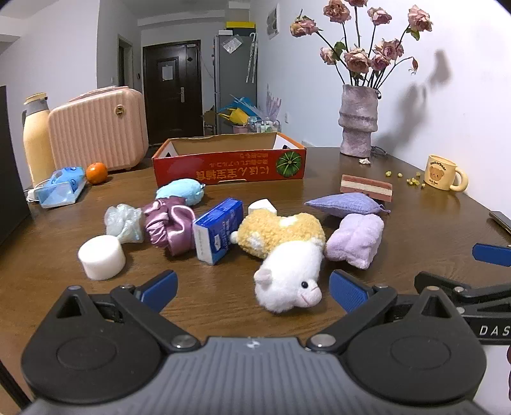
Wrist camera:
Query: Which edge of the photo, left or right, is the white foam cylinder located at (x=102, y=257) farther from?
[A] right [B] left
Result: A
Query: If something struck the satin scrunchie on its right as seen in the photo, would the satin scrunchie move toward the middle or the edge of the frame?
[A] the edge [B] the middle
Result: A
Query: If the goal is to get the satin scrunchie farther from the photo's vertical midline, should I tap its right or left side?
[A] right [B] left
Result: A
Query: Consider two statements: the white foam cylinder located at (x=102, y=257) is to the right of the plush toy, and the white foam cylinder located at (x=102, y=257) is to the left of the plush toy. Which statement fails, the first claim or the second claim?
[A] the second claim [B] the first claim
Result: B
